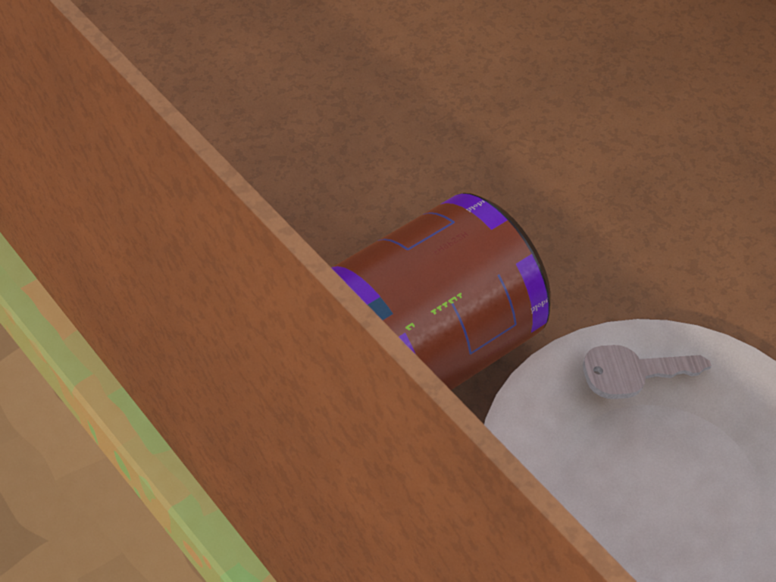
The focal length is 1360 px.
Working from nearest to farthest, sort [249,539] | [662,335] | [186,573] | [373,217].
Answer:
[249,539] < [662,335] < [373,217] < [186,573]

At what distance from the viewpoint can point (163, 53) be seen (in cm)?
69.4

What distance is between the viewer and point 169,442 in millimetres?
546

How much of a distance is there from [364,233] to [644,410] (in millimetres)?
152

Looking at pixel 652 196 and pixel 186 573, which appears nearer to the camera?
pixel 652 196

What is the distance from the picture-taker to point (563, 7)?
28.15 inches

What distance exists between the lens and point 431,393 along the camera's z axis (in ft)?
0.98

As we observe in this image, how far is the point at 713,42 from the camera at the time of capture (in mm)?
697

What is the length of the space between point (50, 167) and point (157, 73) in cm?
21.4

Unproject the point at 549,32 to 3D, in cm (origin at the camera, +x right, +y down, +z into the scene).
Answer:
(8.3, -13.3, 70.2)

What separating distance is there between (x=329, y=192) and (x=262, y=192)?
1.22 inches

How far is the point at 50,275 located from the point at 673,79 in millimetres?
319

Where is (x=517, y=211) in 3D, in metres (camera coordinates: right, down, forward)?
(0.060, -0.036, 0.624)

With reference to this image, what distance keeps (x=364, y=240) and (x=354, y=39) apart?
5.41 inches

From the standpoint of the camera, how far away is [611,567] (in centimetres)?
27.1

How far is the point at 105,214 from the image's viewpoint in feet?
1.47

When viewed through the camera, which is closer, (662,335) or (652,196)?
(662,335)

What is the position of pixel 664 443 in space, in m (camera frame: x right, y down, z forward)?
(0.110, 0.061, 0.540)

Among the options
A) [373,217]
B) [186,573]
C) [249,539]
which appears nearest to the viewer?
[249,539]

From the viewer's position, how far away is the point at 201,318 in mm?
416

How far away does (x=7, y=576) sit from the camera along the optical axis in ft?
4.63

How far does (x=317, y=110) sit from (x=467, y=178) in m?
0.09

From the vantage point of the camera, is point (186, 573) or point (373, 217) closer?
point (373, 217)
